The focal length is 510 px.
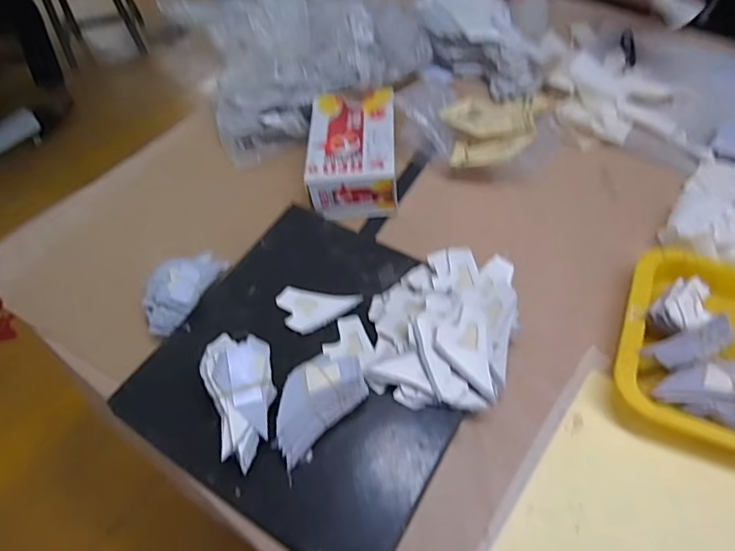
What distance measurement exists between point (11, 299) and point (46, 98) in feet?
5.047

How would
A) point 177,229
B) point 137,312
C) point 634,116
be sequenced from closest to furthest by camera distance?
point 137,312
point 177,229
point 634,116

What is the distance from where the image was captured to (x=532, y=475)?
44.8 cm

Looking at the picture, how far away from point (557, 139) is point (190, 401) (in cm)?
56.3

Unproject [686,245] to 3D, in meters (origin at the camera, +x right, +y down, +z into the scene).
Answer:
(0.342, -0.032, 0.543)

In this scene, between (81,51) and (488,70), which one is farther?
(81,51)

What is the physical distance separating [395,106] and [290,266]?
255mm

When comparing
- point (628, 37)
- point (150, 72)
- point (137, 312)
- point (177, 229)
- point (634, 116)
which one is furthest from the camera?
point (150, 72)

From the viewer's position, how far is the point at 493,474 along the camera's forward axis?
449mm

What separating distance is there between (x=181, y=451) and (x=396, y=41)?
23.37 inches

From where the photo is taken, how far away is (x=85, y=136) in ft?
6.074

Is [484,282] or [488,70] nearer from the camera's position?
[484,282]

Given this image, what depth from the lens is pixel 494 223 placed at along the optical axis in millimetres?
610

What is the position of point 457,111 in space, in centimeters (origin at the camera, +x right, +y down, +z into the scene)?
(11.8, -21.7, 67.0)

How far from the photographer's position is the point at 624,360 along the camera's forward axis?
0.461m

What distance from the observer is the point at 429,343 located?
468mm

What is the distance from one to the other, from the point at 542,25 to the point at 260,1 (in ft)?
1.458

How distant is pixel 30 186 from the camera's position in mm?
1704

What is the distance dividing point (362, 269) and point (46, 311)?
335 mm

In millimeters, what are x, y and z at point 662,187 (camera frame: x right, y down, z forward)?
(363, -108, 623)

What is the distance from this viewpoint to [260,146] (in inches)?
27.22

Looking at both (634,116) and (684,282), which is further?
(634,116)

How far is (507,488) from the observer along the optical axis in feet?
1.449
